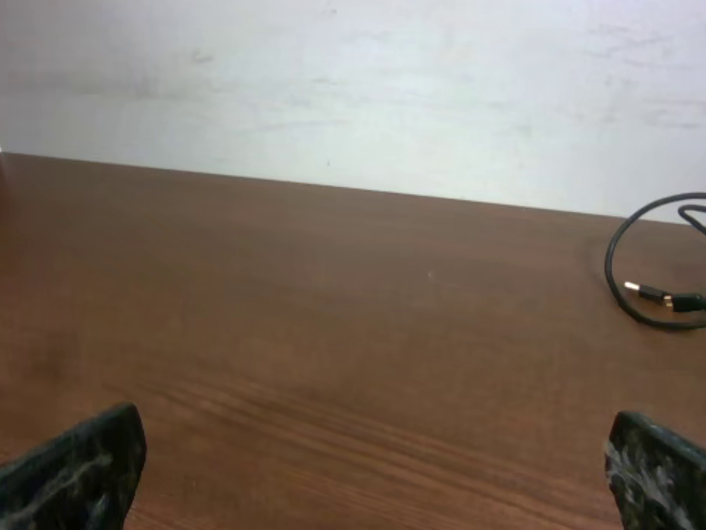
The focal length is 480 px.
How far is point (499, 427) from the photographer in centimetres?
30.4

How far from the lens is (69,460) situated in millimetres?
76

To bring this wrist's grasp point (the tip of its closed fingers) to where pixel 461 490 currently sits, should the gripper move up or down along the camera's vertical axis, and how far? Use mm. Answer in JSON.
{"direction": "down", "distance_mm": 94}

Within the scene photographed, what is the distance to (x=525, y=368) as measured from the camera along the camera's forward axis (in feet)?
1.142

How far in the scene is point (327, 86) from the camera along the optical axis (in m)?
0.628

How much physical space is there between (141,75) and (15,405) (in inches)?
21.81

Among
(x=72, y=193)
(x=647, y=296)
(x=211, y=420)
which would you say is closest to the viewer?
(x=211, y=420)

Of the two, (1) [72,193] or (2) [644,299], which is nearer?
(2) [644,299]

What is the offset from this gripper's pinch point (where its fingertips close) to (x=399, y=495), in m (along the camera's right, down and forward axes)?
(0.021, 0.096, 0.174)

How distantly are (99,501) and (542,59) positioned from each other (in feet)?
1.852

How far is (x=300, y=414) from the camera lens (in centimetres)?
32.7

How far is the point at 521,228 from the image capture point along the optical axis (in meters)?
0.546

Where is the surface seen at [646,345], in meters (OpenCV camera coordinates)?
(0.231, 0.063, 0.361)

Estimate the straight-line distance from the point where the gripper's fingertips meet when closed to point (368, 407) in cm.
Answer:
24.2

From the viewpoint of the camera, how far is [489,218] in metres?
0.574

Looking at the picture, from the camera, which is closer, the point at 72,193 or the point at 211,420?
the point at 211,420

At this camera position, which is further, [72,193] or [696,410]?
[72,193]

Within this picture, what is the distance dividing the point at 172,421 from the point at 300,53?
1.586 ft

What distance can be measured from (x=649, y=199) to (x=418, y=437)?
0.426m

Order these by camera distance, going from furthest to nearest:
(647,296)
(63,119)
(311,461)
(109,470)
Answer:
1. (63,119)
2. (647,296)
3. (311,461)
4. (109,470)

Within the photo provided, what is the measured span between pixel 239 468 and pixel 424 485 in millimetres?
112

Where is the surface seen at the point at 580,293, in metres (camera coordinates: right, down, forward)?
(0.209, 0.026, 0.427)

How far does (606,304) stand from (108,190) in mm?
691

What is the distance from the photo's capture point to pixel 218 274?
50.0cm

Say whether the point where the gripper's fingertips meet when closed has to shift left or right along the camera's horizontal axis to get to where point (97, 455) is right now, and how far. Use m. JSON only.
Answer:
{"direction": "left", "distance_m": 0.048}

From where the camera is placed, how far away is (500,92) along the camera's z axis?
21.49 inches

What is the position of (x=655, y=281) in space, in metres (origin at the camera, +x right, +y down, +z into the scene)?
(0.288, 0.016, 0.436)
